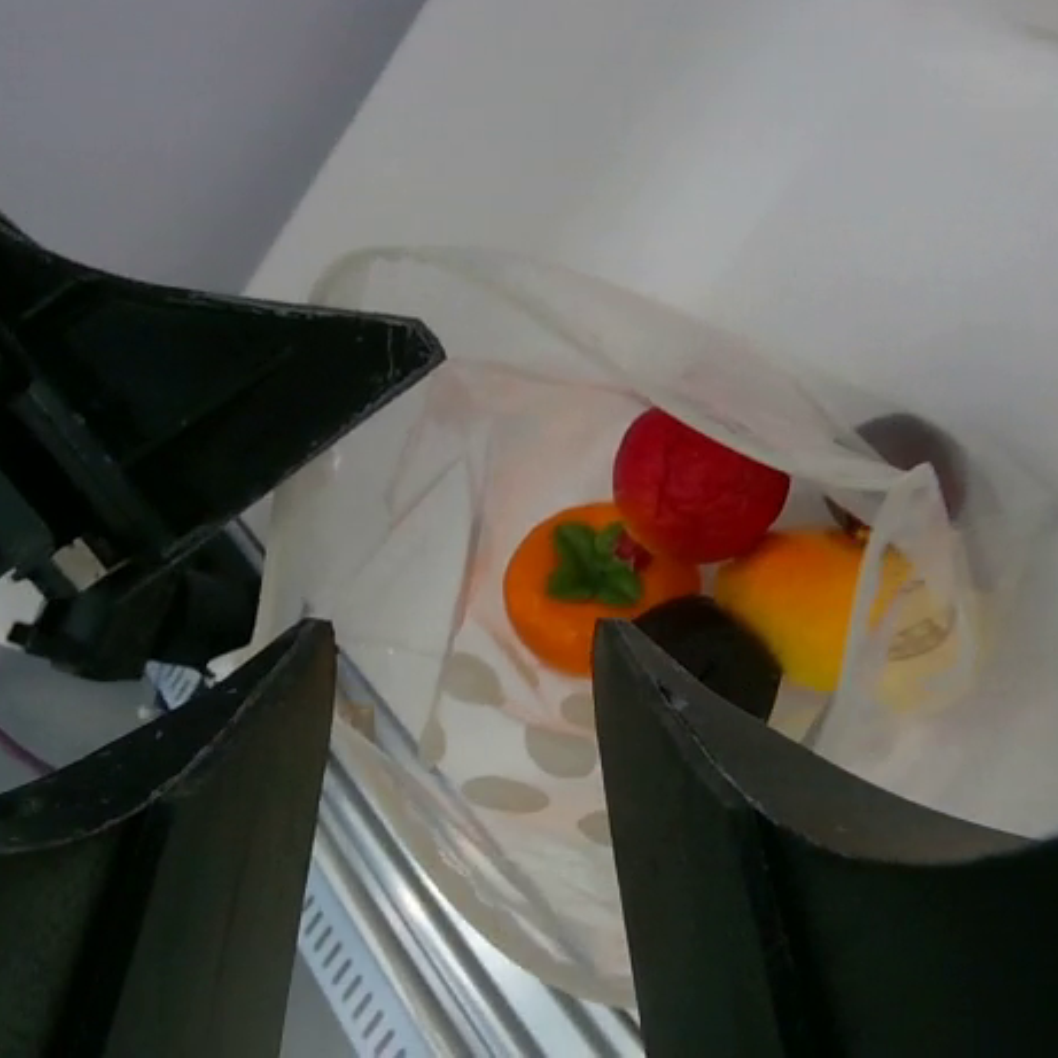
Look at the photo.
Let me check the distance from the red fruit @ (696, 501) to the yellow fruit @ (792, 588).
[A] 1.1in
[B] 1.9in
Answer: [B] 1.9in
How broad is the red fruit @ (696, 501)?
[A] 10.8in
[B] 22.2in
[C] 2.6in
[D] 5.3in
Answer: [C] 2.6in
